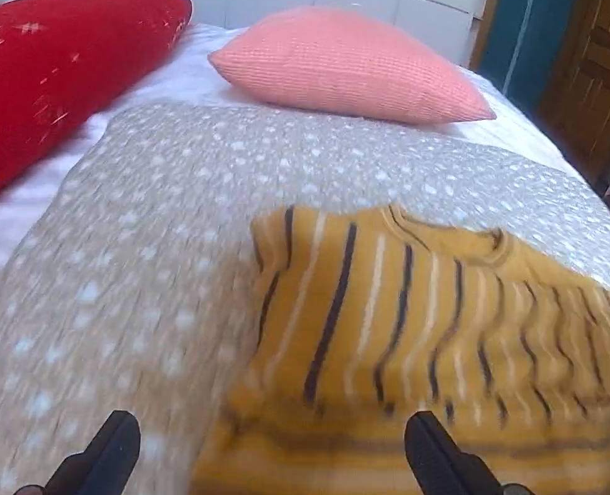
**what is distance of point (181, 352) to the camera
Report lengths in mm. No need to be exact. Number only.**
233

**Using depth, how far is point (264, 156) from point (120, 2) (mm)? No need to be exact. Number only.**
463

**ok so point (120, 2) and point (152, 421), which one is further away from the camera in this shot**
point (120, 2)

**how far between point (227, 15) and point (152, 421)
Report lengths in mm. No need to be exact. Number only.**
2076

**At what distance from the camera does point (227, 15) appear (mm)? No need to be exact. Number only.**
1747

